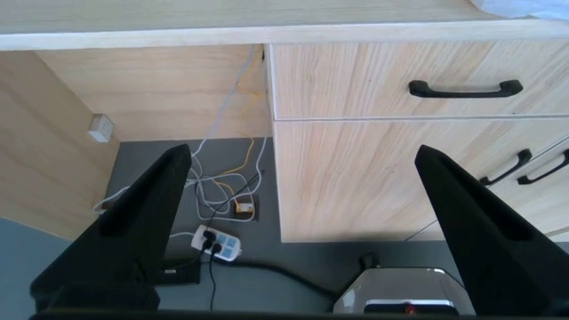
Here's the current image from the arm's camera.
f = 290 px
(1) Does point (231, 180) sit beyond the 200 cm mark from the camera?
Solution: no
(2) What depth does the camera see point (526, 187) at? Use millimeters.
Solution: 617 mm
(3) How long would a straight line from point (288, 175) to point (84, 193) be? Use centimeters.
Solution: 84.6 cm
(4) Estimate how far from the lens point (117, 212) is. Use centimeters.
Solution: 8.9 cm
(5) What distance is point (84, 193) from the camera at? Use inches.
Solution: 40.3 in
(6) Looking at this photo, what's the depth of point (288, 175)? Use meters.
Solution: 0.545 m
